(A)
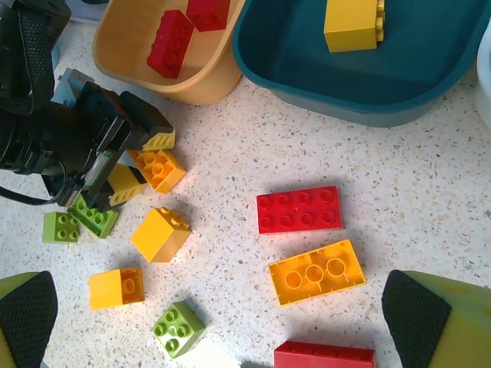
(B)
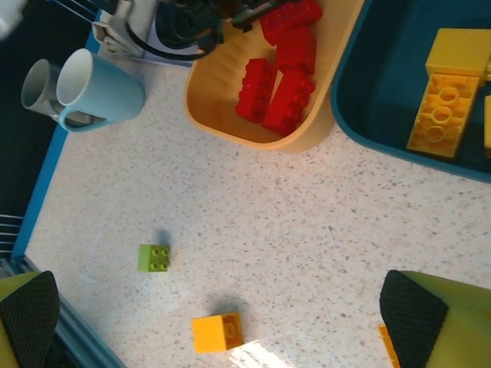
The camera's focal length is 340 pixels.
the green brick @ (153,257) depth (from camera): 407 millimeters
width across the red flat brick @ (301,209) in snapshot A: 31 millimeters
